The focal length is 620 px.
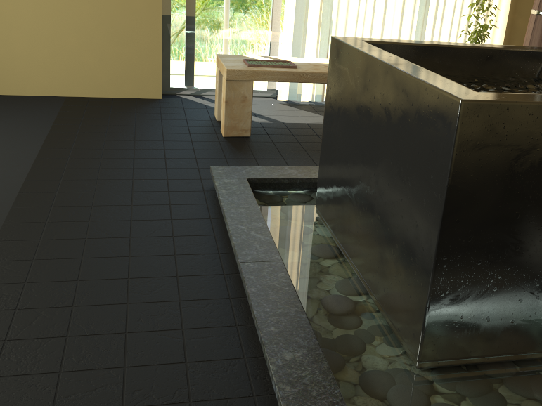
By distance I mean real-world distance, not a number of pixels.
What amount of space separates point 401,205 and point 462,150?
336 millimetres

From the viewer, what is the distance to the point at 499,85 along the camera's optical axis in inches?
87.9

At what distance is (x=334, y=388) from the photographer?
1472 mm

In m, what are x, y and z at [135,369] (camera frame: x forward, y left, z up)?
(1.63, 0.35, -0.42)

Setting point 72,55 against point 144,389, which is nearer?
point 144,389

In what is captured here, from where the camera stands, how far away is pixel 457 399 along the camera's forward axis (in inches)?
61.4

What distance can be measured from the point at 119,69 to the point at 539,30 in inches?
111

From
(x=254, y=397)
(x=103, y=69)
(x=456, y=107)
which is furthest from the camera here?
(x=103, y=69)

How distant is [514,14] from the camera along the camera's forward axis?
4677 mm

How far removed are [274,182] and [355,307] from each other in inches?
39.1

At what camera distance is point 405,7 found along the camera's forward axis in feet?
14.6

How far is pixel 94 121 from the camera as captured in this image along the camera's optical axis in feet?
12.3

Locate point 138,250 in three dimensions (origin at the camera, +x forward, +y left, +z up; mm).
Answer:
(2242, 469, -167)

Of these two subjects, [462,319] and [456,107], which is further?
[462,319]

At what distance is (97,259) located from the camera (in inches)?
85.2

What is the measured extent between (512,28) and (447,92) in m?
3.75

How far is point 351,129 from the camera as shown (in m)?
2.13

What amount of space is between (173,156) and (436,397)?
204cm

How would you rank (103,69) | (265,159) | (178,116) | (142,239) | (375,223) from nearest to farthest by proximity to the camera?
1. (375,223)
2. (142,239)
3. (265,159)
4. (178,116)
5. (103,69)

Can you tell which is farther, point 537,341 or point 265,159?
point 265,159

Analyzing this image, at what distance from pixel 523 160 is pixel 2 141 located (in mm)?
2724

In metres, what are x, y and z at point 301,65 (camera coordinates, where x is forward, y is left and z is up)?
(3.77, -0.19, 0.84)

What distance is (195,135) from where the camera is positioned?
362 cm
